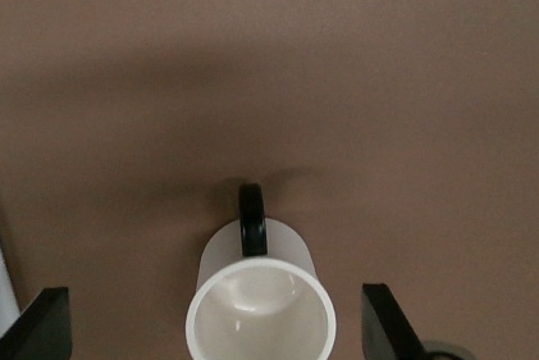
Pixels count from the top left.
The in-plane displacement between the gripper axis and the mug at [264, 337] amounts to 2.4 centimetres right and 13.2 centimetres down.
From the lens, the mug at [264, 337] is about 37.2 centimetres away.
